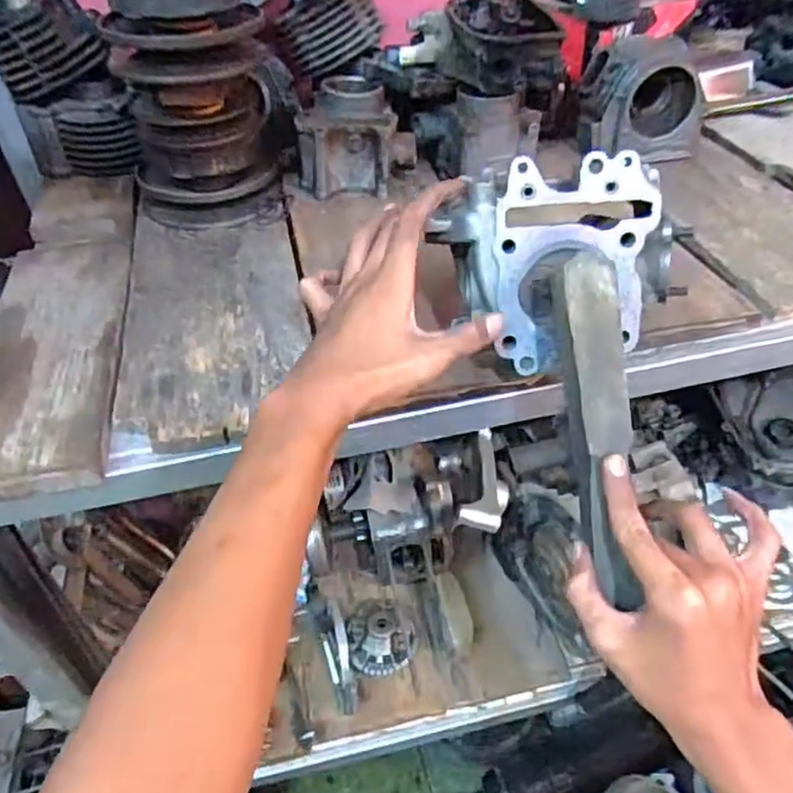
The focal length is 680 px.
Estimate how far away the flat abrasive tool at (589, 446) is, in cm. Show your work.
Edges: (580, 252), (620, 611)
Real size parallel to the image plane ≈ 21.2 cm
Size in the image = √((620 - 580)² + (611 - 252)²) = 361 px
Distance = focal length × real size / size in the image = 680 × 21.2 / 361 = 39.9 cm
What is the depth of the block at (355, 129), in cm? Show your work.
Edges: (355, 75), (355, 192)
Real size parallel to the image plane ≈ 12.2 cm
Size in the image = 192 - 75 = 117 px
Distance = focal length × real size / size in the image = 680 × 12.2 / 117 = 70.9 cm
